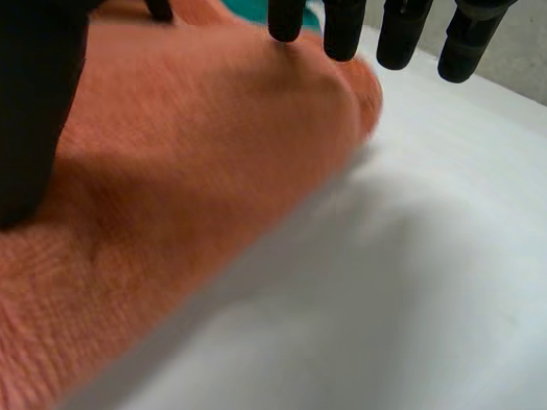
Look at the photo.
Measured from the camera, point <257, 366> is 129 millimeters away.
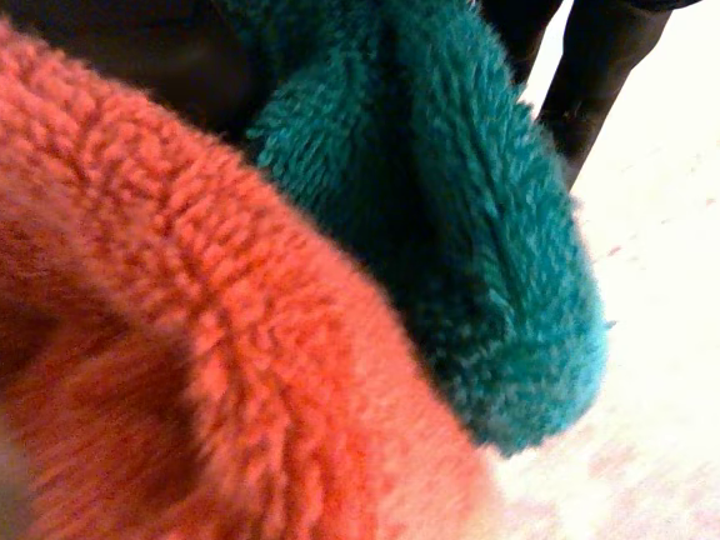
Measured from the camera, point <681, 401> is 493 millimeters away.
